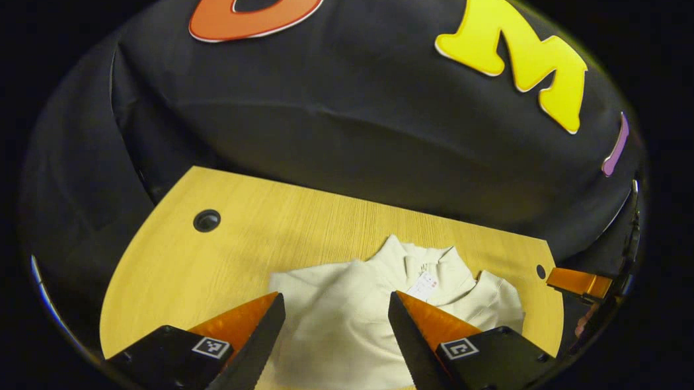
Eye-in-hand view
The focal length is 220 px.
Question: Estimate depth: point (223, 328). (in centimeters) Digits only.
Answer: 6.7

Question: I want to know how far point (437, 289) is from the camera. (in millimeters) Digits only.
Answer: 319

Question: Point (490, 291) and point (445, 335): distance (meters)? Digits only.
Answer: 0.371

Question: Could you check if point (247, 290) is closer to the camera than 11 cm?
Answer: No.

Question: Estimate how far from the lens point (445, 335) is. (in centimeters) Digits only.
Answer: 6.8

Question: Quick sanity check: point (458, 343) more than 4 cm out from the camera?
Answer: Yes.

